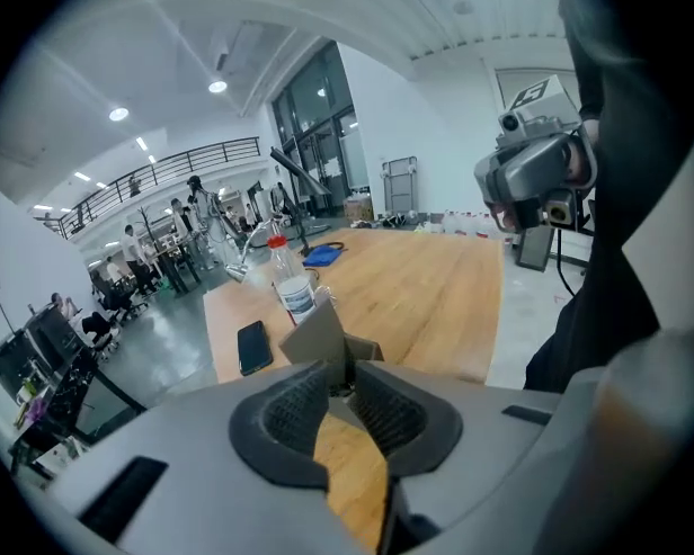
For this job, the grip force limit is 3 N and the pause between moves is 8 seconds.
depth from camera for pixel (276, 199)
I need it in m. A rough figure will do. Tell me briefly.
I'd estimate 5.2 metres.
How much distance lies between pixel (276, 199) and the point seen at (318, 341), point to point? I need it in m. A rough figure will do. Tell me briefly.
Close to 6.1 metres.
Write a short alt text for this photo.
A gripper reaches over a wooden table in a busy indoor workspace.
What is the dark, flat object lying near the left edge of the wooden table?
A smartphone
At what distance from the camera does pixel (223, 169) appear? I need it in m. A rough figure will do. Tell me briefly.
4.3 metres, roughly.
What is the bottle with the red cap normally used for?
Holding liquid
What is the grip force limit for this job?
The grip force limit is 3 N.
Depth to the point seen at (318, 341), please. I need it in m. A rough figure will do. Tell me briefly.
It's roughly 0.2 metres from the lens.
